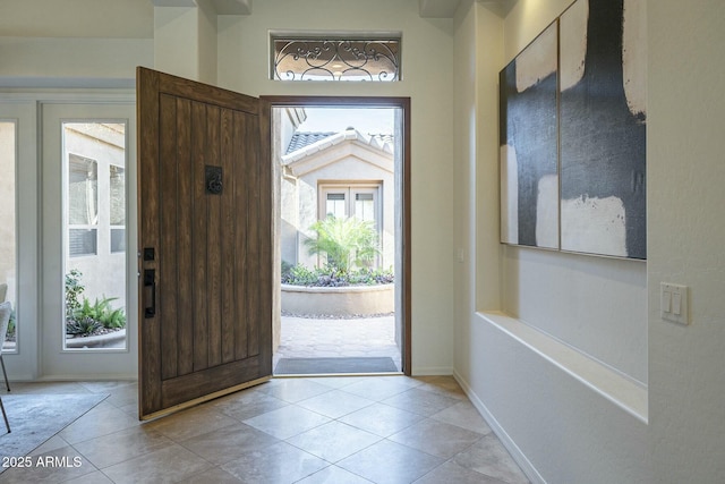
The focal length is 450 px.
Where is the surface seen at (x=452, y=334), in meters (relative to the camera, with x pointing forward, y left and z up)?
(3.86, -0.77, -0.80)

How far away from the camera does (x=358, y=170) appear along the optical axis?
9672mm

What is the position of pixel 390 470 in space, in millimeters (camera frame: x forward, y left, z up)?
(2314, -143, -1180)

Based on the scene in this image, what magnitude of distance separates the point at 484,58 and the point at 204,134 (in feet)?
6.82

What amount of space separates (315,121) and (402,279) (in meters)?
8.15

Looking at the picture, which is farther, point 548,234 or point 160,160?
point 160,160

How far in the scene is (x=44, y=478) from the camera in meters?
2.28

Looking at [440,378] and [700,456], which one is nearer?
[700,456]

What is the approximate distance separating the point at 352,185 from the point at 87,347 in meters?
6.68

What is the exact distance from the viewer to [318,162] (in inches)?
379

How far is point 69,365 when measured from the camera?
384 cm

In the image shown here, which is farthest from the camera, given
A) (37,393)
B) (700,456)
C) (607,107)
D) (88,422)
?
(37,393)

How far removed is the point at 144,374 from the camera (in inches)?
116

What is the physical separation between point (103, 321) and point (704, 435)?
4.14m

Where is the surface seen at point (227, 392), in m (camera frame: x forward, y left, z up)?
(3.44, 1.04, -1.15)

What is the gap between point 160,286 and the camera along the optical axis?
9.95 ft

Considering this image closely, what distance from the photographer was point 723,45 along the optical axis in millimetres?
1137

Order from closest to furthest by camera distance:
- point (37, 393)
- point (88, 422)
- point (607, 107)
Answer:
point (607, 107), point (88, 422), point (37, 393)

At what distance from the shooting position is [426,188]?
384cm

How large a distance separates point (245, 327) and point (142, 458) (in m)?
1.25

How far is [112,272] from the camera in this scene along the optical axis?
385cm

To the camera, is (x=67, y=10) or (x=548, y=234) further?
(x=67, y=10)

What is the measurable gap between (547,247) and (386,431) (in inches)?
57.7
